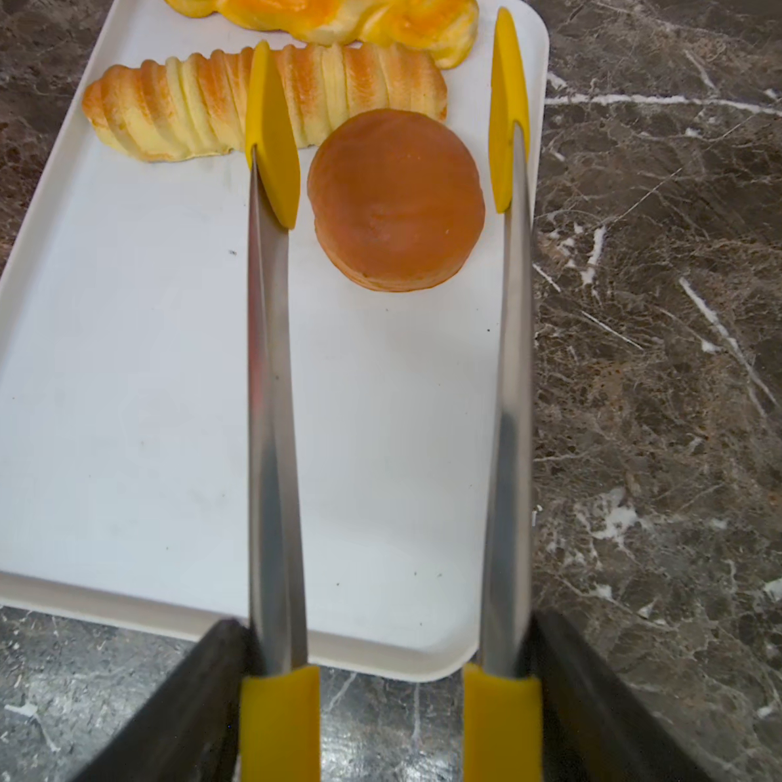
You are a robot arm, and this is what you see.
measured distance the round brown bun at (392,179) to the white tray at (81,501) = 0.21 m
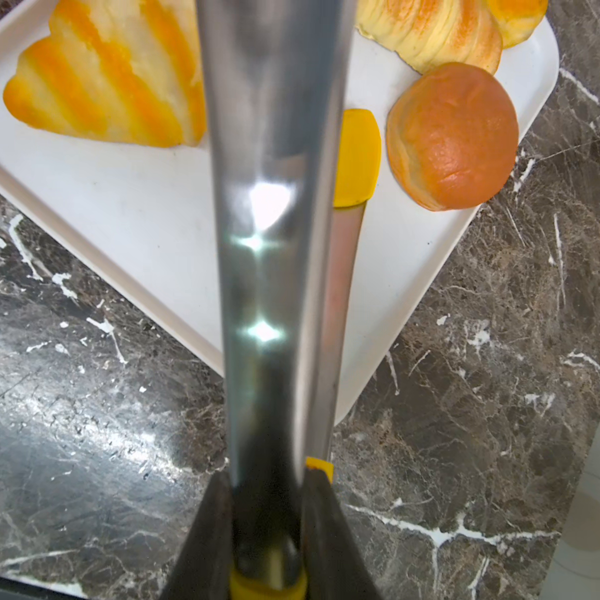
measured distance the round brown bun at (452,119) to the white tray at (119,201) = 0.21 m
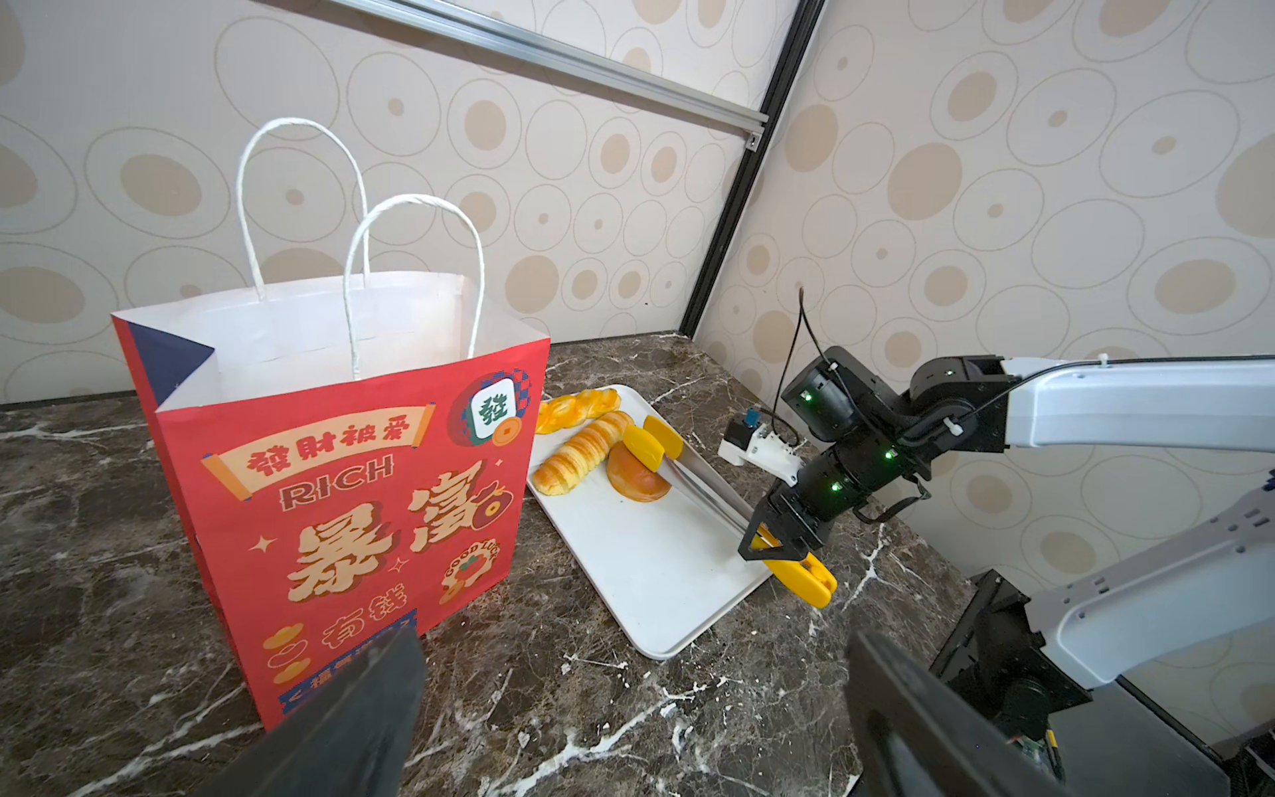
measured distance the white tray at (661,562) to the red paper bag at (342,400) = 0.41 m
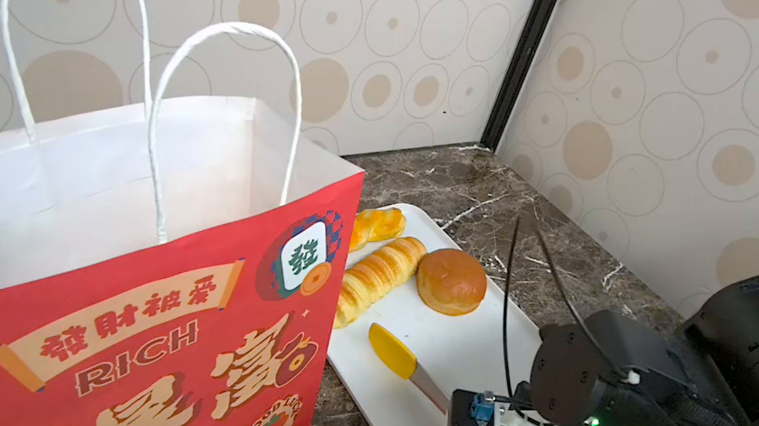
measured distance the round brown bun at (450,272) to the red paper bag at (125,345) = 0.44 m
